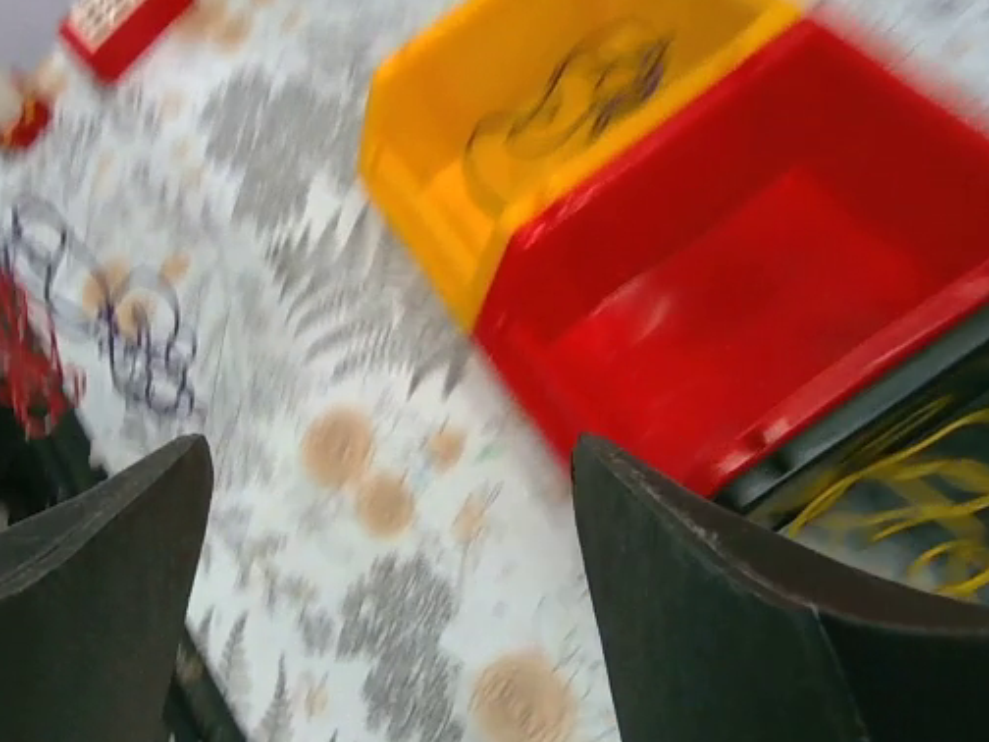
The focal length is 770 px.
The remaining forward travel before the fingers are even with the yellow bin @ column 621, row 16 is 29.0 centimetres.
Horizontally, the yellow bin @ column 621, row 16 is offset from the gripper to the right.
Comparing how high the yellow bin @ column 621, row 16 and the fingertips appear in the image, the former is higher.
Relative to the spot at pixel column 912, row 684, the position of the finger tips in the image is higher.
